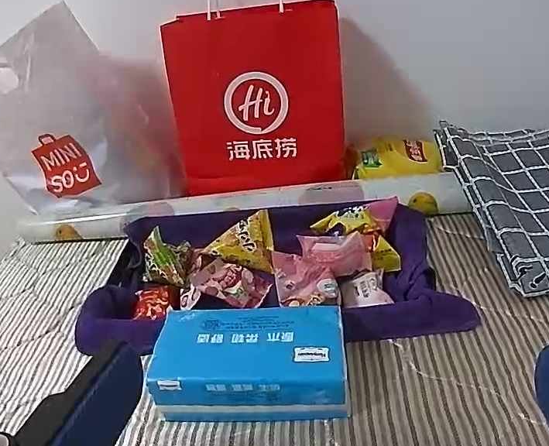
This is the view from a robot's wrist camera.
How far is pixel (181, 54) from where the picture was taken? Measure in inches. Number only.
22.6
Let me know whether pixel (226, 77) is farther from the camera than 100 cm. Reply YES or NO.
NO
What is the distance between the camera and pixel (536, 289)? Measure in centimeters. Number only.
42.4
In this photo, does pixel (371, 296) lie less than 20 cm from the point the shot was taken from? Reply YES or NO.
NO
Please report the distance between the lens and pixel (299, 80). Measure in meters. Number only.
0.580
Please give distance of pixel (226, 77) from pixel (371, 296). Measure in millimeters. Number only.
330
